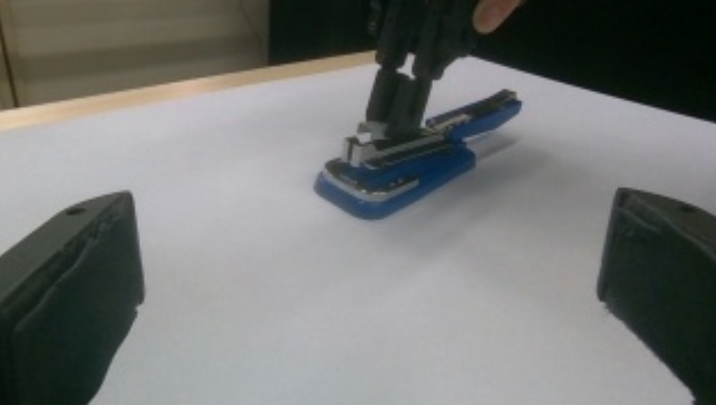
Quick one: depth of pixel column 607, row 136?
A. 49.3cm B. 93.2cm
A.
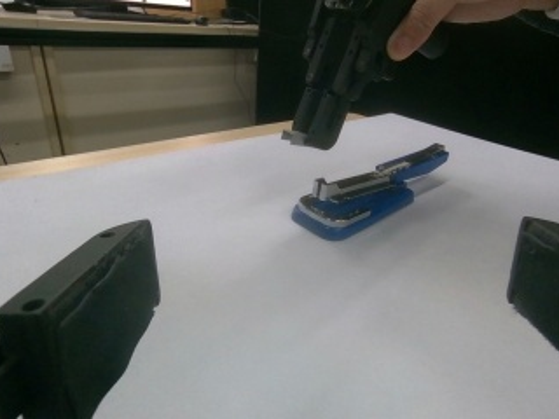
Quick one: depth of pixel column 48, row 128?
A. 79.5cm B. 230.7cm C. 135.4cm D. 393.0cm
C.
